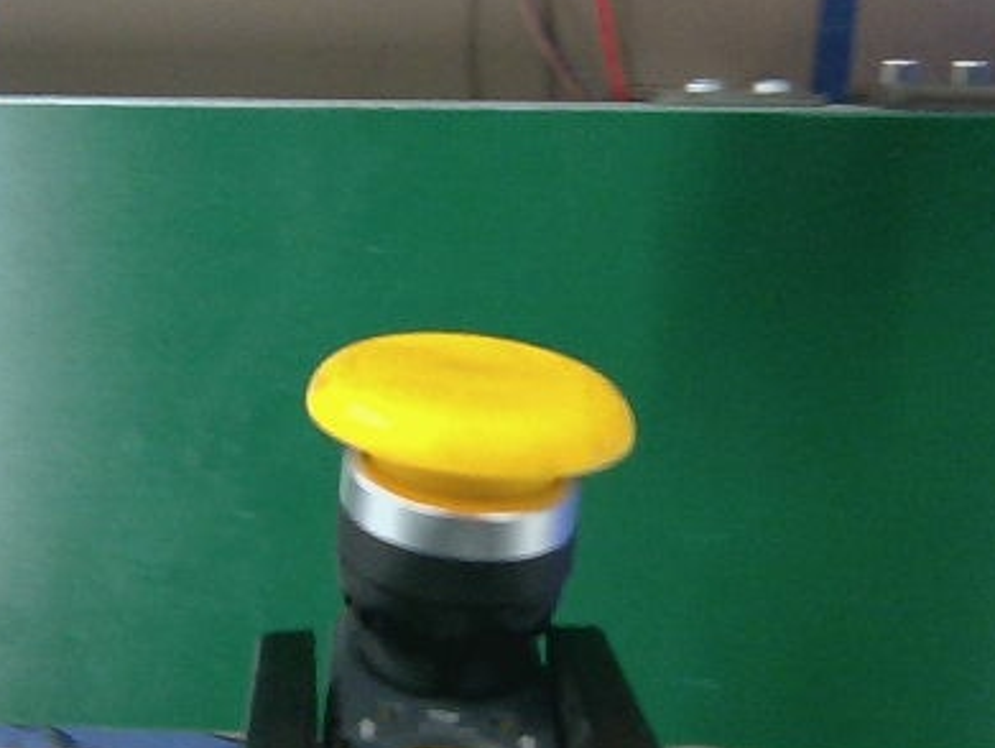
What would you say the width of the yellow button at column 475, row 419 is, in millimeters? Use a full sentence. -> A grasp on the yellow button at column 475, row 419 requires a jaw opening of about 40 millimeters.
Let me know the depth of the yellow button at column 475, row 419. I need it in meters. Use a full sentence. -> From where the picture was taken, the yellow button at column 475, row 419 is about 0.141 meters away.
